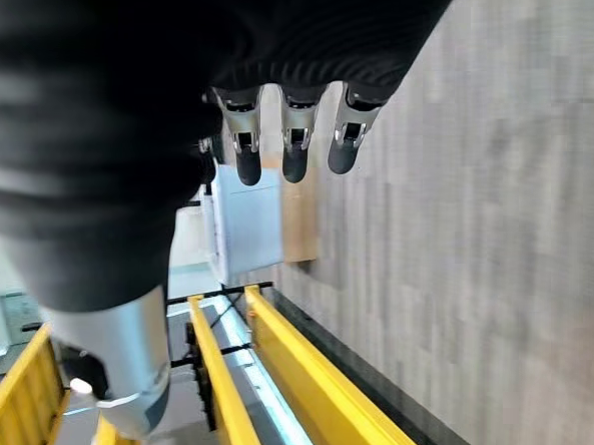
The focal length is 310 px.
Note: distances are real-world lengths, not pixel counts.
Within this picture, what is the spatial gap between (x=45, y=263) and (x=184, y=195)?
2.6 centimetres

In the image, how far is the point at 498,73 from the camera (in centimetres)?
60.6

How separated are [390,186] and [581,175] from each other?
16.31 inches

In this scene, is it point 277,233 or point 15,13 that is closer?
point 15,13

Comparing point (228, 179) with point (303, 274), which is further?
point (303, 274)

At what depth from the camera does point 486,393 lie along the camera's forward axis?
0.70 m

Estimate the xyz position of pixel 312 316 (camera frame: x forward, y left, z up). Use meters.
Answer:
(1.416, -0.066, -0.422)

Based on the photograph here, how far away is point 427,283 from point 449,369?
20.8 centimetres

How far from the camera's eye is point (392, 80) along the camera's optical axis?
0.10 meters

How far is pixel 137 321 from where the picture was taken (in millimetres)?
62

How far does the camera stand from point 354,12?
0.06 metres

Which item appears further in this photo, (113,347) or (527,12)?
(527,12)

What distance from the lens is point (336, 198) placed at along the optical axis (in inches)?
44.38

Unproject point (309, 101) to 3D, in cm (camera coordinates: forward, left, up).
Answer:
(12.2, -0.4, 4.6)

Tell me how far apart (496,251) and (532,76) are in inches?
12.28

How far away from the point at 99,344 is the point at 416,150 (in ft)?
2.71

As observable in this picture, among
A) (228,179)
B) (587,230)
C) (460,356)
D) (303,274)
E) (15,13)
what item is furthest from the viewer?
(303,274)

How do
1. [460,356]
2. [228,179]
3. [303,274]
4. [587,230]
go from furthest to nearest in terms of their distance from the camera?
1. [303,274]
2. [228,179]
3. [460,356]
4. [587,230]

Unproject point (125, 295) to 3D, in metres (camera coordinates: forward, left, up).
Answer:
(0.058, 0.033, -0.014)

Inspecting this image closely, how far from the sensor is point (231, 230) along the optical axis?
1.13m

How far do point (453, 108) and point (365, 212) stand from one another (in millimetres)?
383

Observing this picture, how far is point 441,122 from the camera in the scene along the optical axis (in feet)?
2.38

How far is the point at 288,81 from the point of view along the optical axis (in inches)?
3.15
